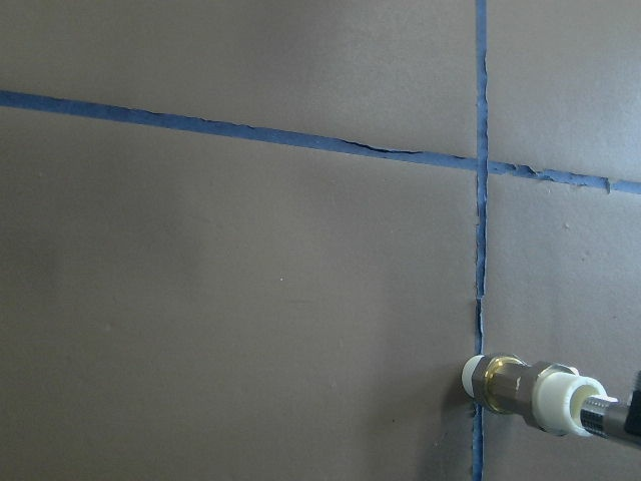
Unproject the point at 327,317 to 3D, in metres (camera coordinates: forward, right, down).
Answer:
(0.325, 0.004, 0.052)

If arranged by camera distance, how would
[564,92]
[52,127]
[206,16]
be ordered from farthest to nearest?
[564,92] > [206,16] > [52,127]

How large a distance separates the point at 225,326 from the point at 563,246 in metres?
0.278

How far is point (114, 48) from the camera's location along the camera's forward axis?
0.999ft

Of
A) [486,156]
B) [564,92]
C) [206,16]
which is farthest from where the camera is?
[564,92]

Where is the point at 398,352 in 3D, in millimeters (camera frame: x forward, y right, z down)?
(336, 56, 79)

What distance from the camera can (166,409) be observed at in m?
0.291

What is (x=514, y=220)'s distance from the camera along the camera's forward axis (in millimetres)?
374

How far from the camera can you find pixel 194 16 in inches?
12.64

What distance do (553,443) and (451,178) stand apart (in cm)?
22.1

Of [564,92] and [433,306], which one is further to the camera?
[564,92]

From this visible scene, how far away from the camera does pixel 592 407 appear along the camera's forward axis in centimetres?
24.7

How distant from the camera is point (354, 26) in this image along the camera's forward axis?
13.89 inches

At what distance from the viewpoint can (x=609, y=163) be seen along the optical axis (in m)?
0.405

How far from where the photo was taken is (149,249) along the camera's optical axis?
0.978 ft

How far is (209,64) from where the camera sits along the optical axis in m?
0.320

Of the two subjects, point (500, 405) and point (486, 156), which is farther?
point (486, 156)

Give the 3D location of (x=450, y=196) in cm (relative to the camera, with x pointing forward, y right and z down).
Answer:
(36.0, 10.0, -3.6)

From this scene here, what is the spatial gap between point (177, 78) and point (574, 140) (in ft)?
1.066

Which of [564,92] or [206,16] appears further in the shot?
[564,92]

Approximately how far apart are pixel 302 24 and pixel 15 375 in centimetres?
29.8

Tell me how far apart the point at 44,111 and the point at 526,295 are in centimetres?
36.6
